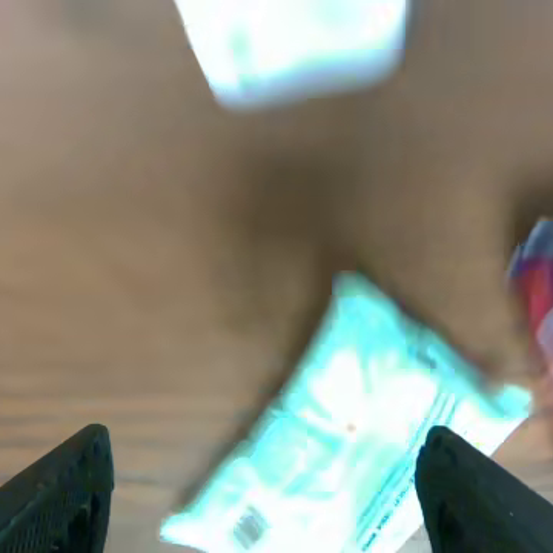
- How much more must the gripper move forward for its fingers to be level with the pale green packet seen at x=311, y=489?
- roughly 47 millimetres
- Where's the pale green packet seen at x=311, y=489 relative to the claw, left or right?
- right
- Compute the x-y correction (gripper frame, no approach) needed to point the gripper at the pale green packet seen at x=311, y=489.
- right 17 millimetres, down 64 millimetres
